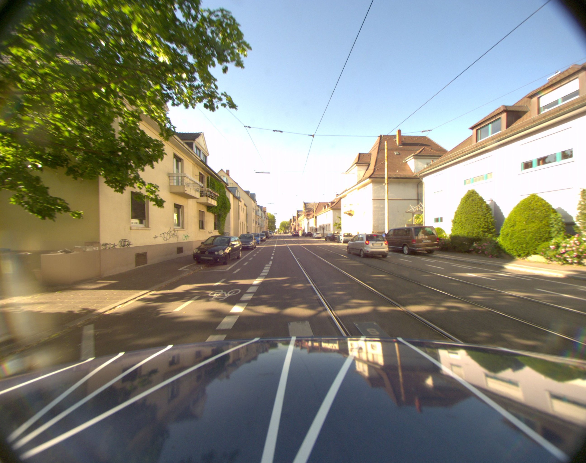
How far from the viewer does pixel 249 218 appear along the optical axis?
1842 inches

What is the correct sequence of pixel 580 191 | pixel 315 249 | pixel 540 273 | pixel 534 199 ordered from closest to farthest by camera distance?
pixel 540 273 < pixel 580 191 < pixel 534 199 < pixel 315 249

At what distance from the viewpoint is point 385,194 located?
89.4ft

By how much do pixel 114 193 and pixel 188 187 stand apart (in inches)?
305

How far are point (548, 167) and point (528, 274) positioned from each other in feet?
24.0

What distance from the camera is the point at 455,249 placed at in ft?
46.2

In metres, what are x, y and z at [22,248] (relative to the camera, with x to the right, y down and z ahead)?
(-9.20, 0.51, 6.96)

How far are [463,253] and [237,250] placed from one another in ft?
48.0

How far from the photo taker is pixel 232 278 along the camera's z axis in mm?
7856

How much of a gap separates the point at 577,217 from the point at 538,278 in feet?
15.9

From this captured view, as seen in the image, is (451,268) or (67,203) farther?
(451,268)

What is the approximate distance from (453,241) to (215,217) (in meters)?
20.0

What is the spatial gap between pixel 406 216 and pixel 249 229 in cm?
3176

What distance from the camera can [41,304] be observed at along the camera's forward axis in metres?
5.08

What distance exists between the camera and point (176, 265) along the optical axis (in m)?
10.7

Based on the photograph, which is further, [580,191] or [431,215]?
[431,215]

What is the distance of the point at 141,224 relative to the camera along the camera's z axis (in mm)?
10881

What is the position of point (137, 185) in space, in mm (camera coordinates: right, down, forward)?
(-4132, -1279, 5424)

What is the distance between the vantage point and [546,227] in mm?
9641

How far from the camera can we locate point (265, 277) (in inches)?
306

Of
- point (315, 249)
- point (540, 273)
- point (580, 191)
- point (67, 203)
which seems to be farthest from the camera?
point (315, 249)

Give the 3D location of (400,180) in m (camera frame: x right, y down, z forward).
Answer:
(14.13, -7.04, 27.23)

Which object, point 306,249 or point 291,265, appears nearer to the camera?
point 291,265
